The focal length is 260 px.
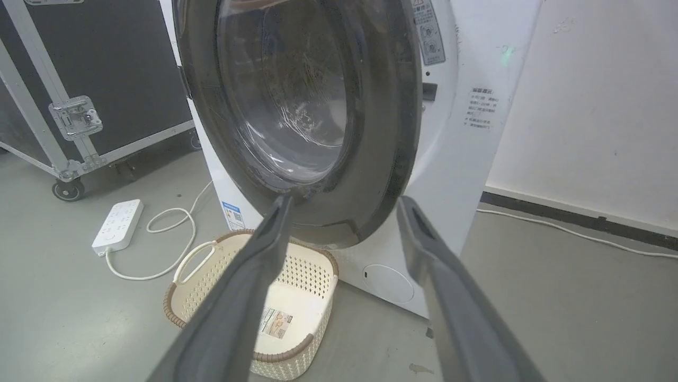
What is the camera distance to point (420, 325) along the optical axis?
569mm

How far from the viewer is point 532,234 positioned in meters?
0.779

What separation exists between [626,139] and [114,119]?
164.5cm

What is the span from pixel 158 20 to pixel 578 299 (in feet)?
5.370

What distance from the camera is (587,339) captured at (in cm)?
51.9

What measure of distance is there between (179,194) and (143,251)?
0.304 metres

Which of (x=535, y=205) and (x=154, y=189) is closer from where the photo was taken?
(x=535, y=205)

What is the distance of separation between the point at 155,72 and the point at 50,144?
45.5 centimetres

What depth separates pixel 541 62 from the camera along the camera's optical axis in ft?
2.143

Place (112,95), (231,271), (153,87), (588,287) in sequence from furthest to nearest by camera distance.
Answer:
(153,87) → (112,95) → (588,287) → (231,271)

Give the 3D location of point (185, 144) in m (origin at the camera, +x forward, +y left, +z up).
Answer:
(1.422, 0.841, 0.247)

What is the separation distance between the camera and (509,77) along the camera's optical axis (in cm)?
27.5

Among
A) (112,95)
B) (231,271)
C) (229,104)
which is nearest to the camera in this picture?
(231,271)

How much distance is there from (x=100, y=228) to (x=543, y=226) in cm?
143.4

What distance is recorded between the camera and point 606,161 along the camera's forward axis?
68.3cm

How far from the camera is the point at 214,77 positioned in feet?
1.564

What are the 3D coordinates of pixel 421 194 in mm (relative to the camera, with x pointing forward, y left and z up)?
(400, -130, -8)

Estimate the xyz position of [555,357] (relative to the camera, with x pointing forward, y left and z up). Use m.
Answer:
(0.497, -0.443, -0.340)

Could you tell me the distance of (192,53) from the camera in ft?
1.525

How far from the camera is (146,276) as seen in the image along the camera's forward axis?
2.290 ft

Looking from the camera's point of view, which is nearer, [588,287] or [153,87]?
[588,287]

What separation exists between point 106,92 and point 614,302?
166.6 cm

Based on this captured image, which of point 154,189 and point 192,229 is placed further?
point 154,189
